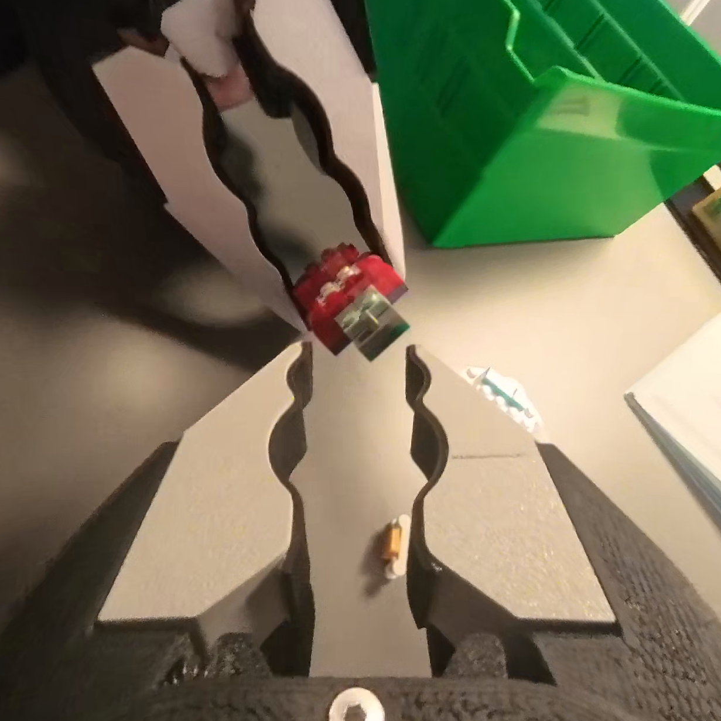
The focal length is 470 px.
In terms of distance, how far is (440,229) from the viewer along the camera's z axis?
9.92 inches

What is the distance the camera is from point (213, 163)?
0.517ft

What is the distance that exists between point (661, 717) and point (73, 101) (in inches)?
7.54

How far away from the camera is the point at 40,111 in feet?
0.68

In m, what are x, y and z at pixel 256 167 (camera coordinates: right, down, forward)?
(-0.052, -0.095, 0.242)

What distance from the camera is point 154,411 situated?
0.518 feet

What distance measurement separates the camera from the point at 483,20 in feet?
0.66

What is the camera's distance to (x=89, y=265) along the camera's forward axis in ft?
0.58

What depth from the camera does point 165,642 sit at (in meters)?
0.06

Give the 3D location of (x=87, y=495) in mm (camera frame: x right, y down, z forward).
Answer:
(-81, 40, 137)

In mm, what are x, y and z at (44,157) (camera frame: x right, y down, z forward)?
(-127, -80, 195)

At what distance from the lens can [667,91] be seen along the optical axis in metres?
0.33

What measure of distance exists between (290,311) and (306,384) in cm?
5.6

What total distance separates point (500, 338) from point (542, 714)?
21.3 centimetres

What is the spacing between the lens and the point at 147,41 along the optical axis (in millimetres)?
152
